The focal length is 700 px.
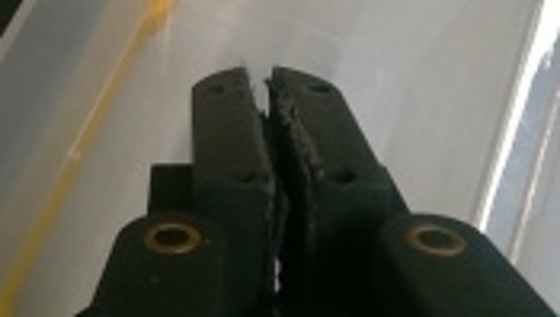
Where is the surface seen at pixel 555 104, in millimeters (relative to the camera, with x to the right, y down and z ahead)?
(84, -17, 225)

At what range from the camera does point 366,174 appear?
0.263 feet

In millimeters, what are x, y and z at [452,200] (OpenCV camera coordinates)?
(50, 12, 213)

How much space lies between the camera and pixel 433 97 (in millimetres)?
220

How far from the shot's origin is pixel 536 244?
21.4 centimetres

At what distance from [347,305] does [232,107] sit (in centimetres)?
2.9

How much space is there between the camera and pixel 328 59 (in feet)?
0.71

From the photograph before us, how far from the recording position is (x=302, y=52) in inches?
8.55

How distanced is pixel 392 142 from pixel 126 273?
0.16 meters

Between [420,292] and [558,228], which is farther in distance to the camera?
[558,228]

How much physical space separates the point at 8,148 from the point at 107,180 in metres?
0.07

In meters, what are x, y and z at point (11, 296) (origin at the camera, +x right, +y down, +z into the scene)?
(-0.069, 0.035, 0.175)

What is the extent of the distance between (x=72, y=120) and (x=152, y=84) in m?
0.04

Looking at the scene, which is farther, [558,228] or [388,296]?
[558,228]

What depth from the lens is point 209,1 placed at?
0.22 meters

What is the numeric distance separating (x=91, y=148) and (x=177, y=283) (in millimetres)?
135

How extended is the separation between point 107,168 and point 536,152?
0.13 meters

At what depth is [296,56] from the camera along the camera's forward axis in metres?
0.22

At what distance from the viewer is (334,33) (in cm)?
22.1

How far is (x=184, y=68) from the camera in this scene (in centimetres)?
20.8
